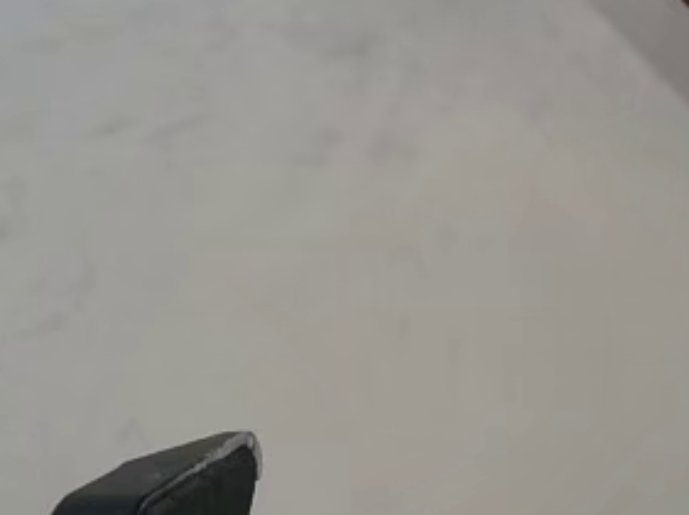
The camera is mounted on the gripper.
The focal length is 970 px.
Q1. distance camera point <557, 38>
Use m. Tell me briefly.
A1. Point <557, 38> is at a depth of 0.247m.

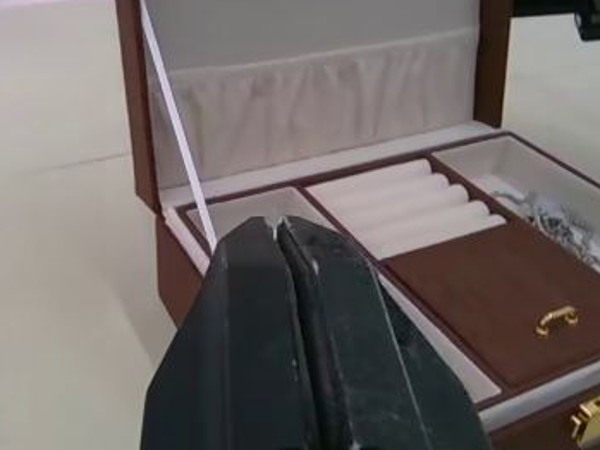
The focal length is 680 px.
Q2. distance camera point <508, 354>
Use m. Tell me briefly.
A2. Point <508, 354> is at a depth of 0.254m.

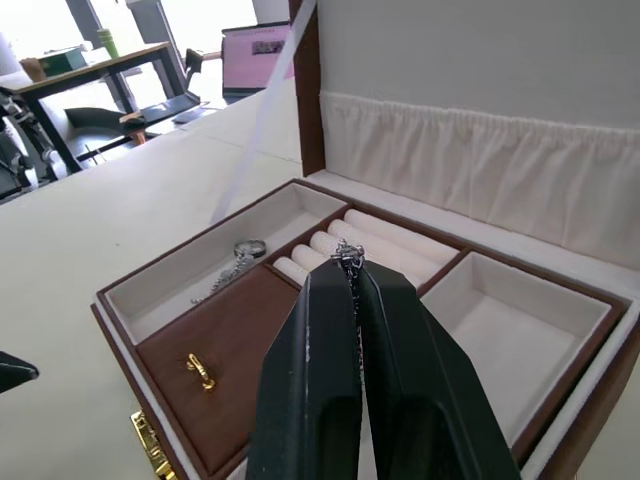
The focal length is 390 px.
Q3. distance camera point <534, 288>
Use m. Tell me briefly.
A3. Point <534, 288> is at a depth of 0.173m.

